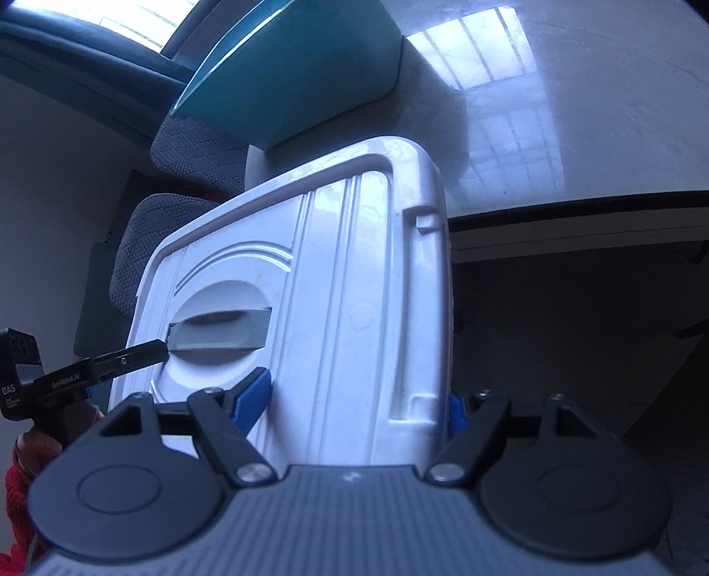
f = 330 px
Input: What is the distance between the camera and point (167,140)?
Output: Approx. 803 mm.
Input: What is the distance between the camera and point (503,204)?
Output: Approx. 210 mm.
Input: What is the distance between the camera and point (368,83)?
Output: Approx. 301 mm.
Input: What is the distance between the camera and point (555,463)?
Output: Approx. 52 mm.
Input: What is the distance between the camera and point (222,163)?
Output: Approx. 885 mm.
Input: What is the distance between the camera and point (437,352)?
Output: Approx. 109 mm.
